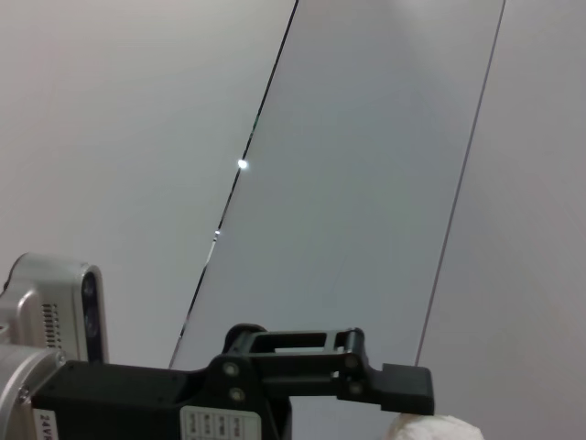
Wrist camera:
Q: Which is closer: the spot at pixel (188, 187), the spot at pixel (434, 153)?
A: The spot at pixel (434, 153) is in front.
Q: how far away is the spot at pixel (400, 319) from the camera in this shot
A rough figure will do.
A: The camera is 59cm from the spot at pixel (400, 319).
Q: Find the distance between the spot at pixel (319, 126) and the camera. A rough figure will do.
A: It's 81cm away.
